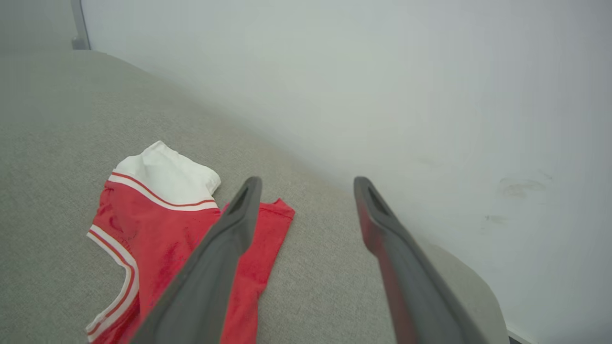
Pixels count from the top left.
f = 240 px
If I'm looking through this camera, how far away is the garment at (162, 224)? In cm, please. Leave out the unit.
26.8

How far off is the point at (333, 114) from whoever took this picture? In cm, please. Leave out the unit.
58.5

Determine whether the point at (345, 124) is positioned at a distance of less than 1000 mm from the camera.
Yes

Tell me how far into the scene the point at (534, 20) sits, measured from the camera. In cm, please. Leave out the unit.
35.3

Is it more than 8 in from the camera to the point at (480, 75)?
Yes

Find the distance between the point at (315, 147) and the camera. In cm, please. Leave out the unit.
65.7

